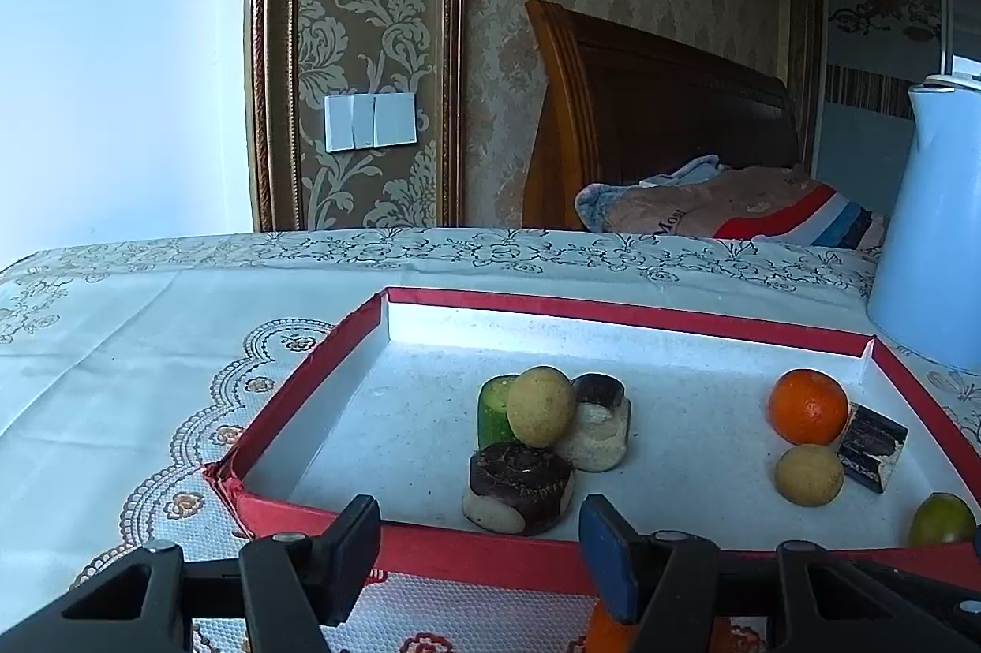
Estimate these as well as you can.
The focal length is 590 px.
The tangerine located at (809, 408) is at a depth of 25.5 cm.
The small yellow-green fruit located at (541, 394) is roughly 2.7 cm across.
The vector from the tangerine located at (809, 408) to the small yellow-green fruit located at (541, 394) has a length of 13.9 cm.
